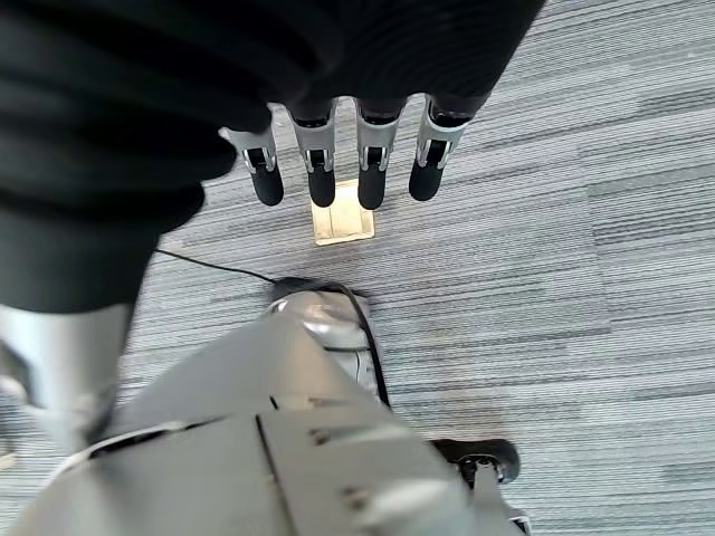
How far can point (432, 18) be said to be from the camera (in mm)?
59

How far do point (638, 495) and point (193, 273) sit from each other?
2.562ft

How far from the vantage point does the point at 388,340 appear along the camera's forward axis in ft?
1.893

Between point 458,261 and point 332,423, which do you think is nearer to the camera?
point 332,423

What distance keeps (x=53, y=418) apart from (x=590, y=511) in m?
0.715

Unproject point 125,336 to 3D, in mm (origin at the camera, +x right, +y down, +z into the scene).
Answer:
(-41, 10, 68)

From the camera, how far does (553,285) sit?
539 millimetres

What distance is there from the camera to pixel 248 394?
15.5 cm

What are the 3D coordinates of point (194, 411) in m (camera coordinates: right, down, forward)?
(-0.054, 0.048, 0.133)

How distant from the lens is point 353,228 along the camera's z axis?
22.24 inches

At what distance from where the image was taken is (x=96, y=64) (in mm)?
42

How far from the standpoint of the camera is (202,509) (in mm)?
86

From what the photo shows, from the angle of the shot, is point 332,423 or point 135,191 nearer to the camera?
point 135,191

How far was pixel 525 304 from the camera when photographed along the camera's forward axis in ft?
1.790

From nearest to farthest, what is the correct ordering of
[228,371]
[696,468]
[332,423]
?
[332,423] → [228,371] → [696,468]

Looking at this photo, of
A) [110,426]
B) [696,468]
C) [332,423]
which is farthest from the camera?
[696,468]

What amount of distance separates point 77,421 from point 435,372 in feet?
1.802

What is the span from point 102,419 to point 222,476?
0.125 ft

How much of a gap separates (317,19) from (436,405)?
59.1cm

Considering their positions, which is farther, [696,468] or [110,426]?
[696,468]

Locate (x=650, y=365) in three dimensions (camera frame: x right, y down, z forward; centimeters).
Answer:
(46.1, 12.1, 52.1)

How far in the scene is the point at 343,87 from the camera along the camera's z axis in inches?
2.93

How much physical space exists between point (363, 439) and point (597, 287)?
1.793 feet
